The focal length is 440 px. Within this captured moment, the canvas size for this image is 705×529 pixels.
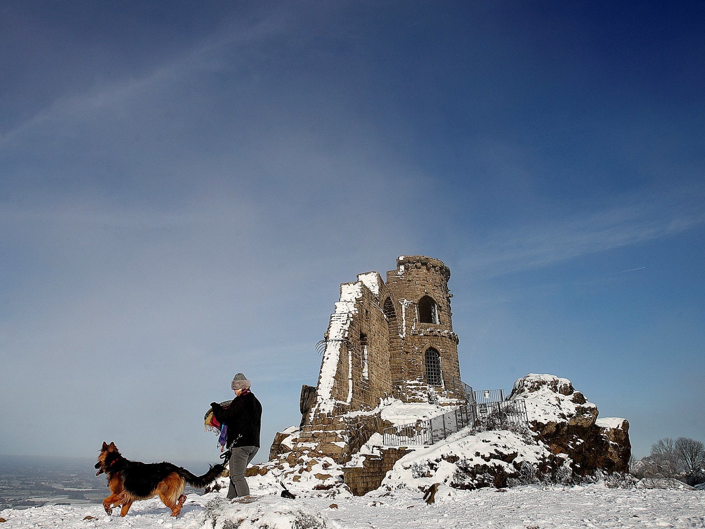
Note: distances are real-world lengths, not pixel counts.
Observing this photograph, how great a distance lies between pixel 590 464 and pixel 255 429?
11061mm

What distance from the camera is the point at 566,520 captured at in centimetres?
588

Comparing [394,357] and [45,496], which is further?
[394,357]

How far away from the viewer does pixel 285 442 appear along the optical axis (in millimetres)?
13801

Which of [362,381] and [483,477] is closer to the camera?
[483,477]

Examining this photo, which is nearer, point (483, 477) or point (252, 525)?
point (252, 525)

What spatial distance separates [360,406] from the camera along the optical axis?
16694 mm

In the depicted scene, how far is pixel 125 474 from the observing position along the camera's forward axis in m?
5.77

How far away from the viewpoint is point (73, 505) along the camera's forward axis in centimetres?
682

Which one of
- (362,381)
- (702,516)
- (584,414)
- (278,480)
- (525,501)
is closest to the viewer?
(702,516)

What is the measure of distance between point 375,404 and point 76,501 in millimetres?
11816

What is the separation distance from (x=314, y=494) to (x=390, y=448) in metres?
3.71

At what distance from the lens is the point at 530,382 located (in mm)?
16094

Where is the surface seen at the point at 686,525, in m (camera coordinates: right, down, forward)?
(3.49, 2.77, 4.65)

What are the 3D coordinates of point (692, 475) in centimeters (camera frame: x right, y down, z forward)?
(1177, 743, 1543)

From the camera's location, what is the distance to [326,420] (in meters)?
13.8

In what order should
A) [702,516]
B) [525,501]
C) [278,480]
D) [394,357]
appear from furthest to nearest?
[394,357] > [278,480] > [525,501] > [702,516]

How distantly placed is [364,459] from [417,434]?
390 centimetres

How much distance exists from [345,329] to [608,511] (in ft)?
37.6

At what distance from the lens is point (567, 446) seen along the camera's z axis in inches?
506

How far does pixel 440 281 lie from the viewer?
94.5ft

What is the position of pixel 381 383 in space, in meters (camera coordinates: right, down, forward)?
(1.34, 5.73, 20.66)

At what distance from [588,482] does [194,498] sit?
9.21 metres
